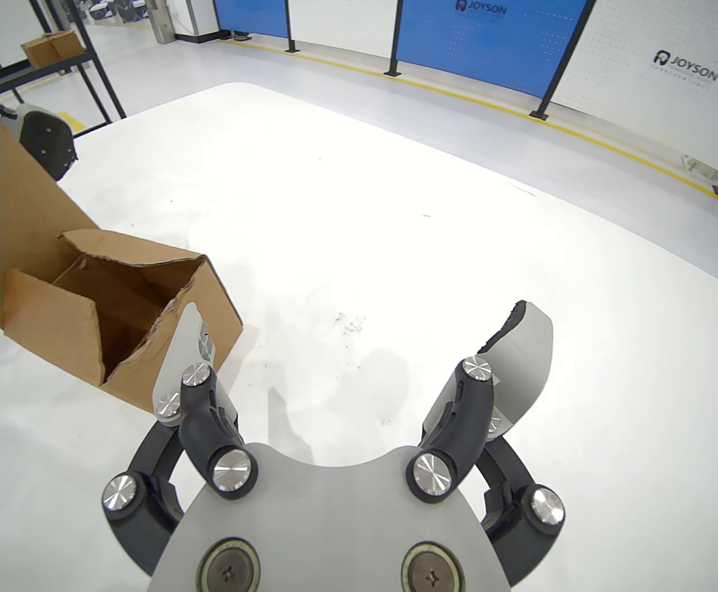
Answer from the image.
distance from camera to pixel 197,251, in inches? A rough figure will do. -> 11 inches.
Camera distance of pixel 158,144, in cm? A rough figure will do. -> 42 centimeters.
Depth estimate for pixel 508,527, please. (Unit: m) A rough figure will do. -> 0.06 meters.
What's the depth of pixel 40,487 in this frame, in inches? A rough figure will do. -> 6 inches.
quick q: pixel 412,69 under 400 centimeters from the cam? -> Yes.
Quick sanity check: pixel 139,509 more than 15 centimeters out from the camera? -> No.
